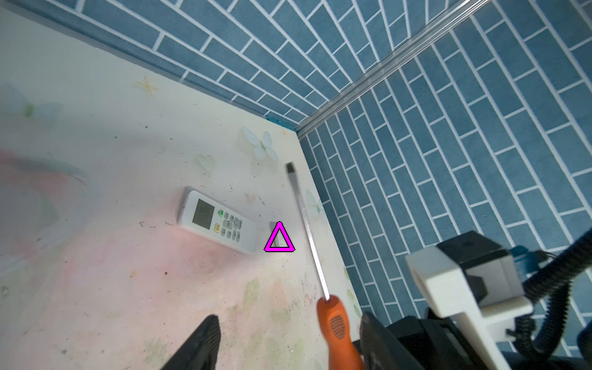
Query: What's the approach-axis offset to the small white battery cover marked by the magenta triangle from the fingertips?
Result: 0.300 meters
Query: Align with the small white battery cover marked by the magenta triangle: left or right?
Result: left
